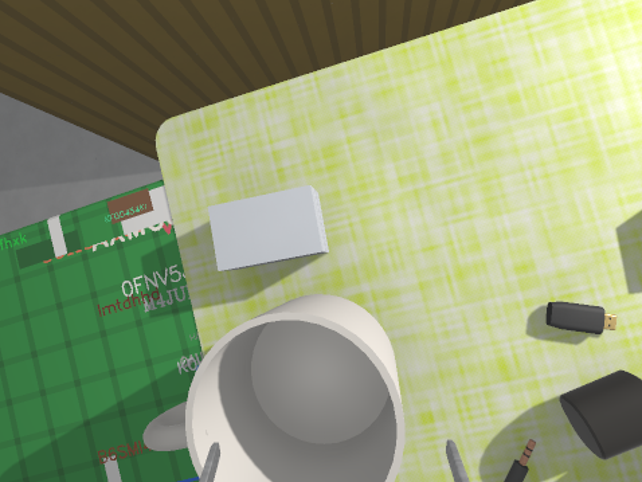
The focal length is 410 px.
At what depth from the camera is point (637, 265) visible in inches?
8.50

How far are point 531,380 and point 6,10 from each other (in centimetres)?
65.4

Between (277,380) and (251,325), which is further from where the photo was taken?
(277,380)

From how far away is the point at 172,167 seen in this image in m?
0.256

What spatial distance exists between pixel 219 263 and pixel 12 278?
6.20 inches

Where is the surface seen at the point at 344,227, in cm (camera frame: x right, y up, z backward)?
(1.4, 0.8, -23.9)

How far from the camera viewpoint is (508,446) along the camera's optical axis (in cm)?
22.2

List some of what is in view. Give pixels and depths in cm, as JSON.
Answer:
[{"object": "plug", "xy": [517, 471], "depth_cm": 21.4}, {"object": "mug", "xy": [294, 404], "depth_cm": 23.5}, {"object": "block", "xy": [267, 228], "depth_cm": 21.6}]

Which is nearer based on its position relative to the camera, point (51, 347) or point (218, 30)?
point (51, 347)

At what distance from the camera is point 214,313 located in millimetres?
248

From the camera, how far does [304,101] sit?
0.245m

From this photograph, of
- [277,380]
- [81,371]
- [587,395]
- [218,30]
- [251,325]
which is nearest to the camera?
[251,325]

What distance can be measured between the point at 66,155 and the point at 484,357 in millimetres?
1350

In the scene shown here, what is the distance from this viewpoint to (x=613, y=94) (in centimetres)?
22.1

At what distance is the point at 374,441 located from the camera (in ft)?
0.665

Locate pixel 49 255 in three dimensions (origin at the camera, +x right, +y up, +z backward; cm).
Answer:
(-17.7, -1.0, -26.7)

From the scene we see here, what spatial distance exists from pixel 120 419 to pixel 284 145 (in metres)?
0.197

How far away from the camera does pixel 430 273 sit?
231 millimetres
